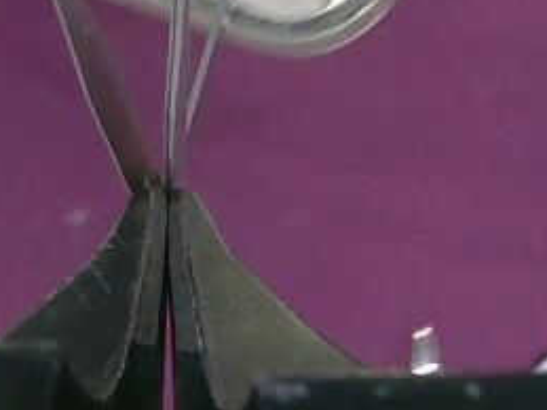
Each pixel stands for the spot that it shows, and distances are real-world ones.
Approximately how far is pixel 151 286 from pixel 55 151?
218 mm

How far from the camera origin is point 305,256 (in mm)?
323

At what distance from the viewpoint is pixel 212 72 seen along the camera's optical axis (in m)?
0.28

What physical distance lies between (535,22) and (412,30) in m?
0.04

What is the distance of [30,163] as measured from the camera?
0.31 metres

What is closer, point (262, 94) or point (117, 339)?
point (117, 339)

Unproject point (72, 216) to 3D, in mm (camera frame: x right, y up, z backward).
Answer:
(-78, -5, -317)

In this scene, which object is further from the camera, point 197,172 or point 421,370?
point 197,172

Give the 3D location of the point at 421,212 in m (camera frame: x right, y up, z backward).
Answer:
(0.053, -0.002, -0.312)

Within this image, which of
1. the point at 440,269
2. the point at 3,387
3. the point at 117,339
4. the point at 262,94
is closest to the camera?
the point at 3,387

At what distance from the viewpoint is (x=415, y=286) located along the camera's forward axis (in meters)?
0.33

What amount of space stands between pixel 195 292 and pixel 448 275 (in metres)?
0.24

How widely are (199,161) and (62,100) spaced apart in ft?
0.18

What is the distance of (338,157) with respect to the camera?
30.1 cm

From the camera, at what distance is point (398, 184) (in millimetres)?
307

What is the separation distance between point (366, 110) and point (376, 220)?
0.145 feet

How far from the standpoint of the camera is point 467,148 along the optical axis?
299 millimetres

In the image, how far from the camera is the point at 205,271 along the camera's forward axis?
0.10 metres

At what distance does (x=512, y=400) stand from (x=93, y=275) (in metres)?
0.07

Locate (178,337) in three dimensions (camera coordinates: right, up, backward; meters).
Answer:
(-0.010, -0.013, -0.085)

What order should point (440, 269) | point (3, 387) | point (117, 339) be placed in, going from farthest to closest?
1. point (440, 269)
2. point (117, 339)
3. point (3, 387)

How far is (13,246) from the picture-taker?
32.5cm

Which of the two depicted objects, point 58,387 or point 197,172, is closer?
point 58,387
